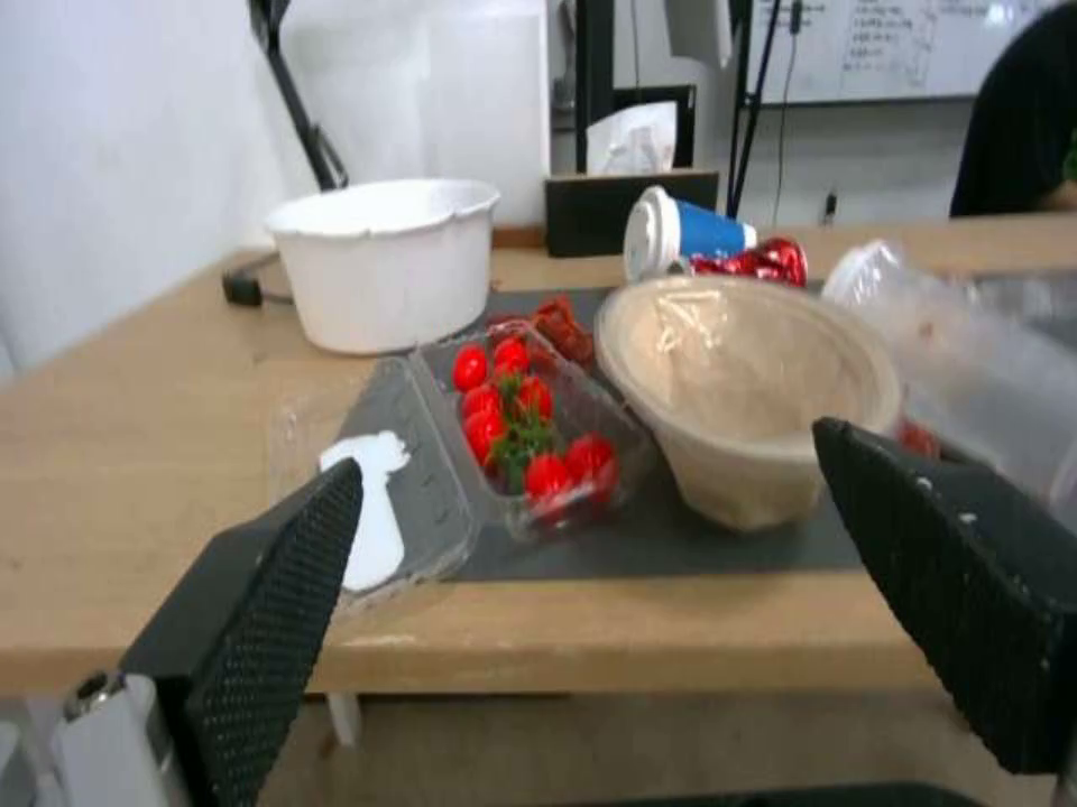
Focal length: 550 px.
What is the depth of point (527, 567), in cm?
28.3
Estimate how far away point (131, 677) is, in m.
0.067
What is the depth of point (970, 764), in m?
1.023
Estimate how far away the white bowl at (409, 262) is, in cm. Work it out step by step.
Physical size ≈ 18.3 cm
Edges: (289, 278), (489, 253)
Apparent size = sqrt((489 - 289)^2 + (278 - 253)^2) = 202 px
Distance from the camera = focal length * physical size / apparent size = 550 * 18.3 / 202 = 49.8 cm
